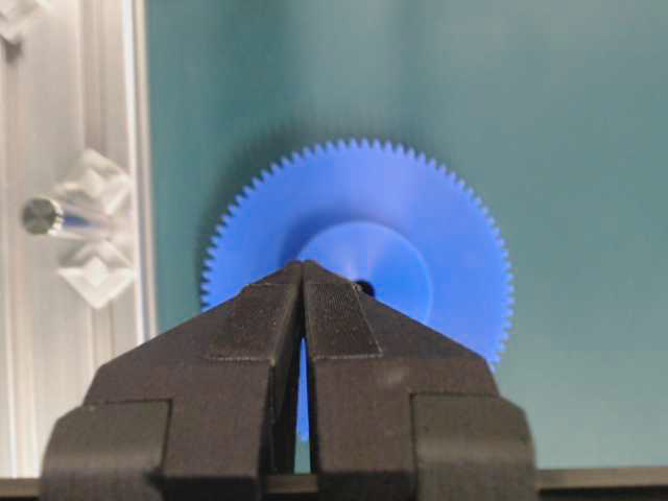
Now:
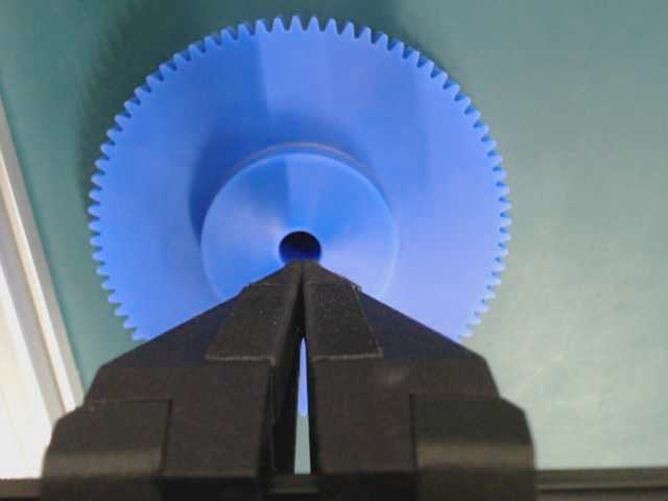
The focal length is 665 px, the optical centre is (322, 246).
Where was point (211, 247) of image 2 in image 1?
hidden
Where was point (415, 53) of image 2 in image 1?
[443, 166]
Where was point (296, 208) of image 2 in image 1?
[359, 262]
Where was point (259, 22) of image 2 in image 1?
[339, 142]
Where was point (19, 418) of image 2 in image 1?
hidden
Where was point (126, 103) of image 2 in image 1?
[244, 189]
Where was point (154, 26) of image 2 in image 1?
[265, 147]
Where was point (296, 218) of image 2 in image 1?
[360, 270]
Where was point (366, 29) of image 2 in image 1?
[411, 150]
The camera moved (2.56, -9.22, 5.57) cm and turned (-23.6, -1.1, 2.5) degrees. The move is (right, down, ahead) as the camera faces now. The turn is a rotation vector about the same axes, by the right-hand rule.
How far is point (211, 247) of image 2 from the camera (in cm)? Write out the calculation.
Match in image 1: hidden, so can't triangulate
Depth by eye ≈ 19.9 cm
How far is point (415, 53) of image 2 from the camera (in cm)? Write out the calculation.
Match in image 1: (443, 166)
Lens distortion: small
Corrected for the turn = (443, 166) rotated by (23.6, 1.1, -2.5) degrees = (465, -153)
Shift in y = -153 − 53 = -206 px
Pixels from centre = -153 − 246 = -399 px
Depth = (focal length × move down − pixels from centre × move ahead) ÷ shift = (665 × (-9.22) − (-399) × 5.57) ÷ (-206) = (-6131.3 − (-2222.43)) ÷ (-206) = -3908.87 ÷ (-206) = 19.0 cm
